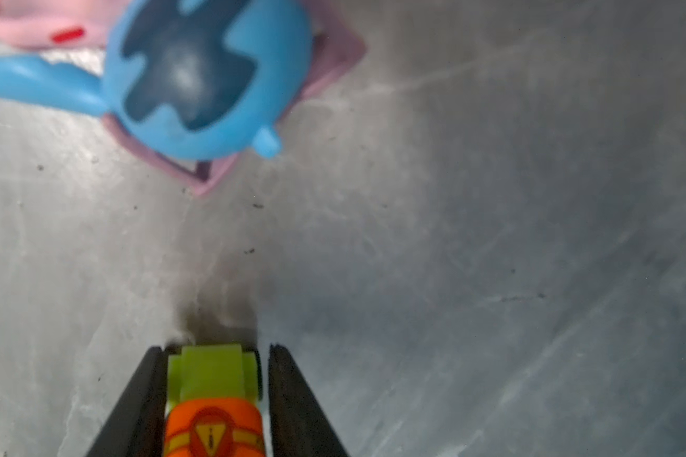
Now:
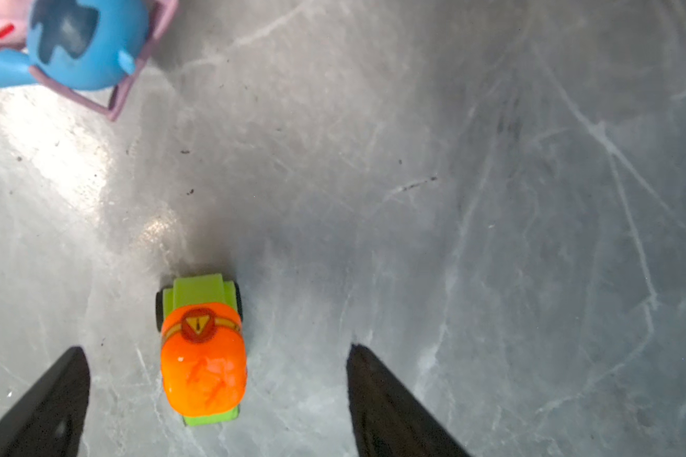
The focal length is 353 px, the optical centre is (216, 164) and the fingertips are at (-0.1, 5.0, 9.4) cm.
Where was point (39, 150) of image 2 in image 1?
[69, 163]
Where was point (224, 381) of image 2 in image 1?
out of view
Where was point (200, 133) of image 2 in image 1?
[284, 188]
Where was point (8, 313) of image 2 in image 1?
out of view
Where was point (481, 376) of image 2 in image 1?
out of view
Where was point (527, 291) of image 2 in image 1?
[583, 418]
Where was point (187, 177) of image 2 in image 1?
[251, 234]
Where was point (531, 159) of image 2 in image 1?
[663, 299]
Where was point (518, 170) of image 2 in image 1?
[642, 307]
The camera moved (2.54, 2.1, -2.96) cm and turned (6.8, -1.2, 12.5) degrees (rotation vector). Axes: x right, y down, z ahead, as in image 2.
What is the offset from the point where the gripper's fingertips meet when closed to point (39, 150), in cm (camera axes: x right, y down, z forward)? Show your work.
Match in image 1: (69, 163)
Lens distortion: small
Without the rotation = (69, 163) rotated by (-6.8, 1.2, -12.5) degrees = (84, 236)
Disparity in y = 236 - 150 = 86 px
Pixels from centre = 236 - 164 = 72 px
Depth = (focal length * move down - pixels from centre * move ahead) / disparity = (353 * 2.1 - 72 * (-2.96)) / 86 = (741.3 - (-213.12)) / 86 = 954.42 / 86 = 11.1 cm
Right of the camera = (x - centre x) * depth / focal length = (39 - 216) * 11.1 / 353 = -5.6 cm
Down from the camera = (y - centre y) * depth / focal length = (150 - 164) * 11.1 / 353 = -0.4 cm
Offset = (right, down, depth) - fingertips = (-5.6, -0.4, 11.1) - (-0.1, 5.0, 9.4) = (-5.5, -5.4, 1.7) cm
Between the fingers? no
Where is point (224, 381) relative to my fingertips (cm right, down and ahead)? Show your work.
Match in image 1: out of view, so can't triangulate
Depth ~ 10.1 cm
Right of the camera ~ 0.2 cm
Down from the camera ~ 5.8 cm
Offset = (right, down, depth) - fingertips = (0.2, 5.8, 10.1) - (-0.1, 5.0, 9.4) = (0.3, 0.8, 0.7) cm
Between the fingers? maybe
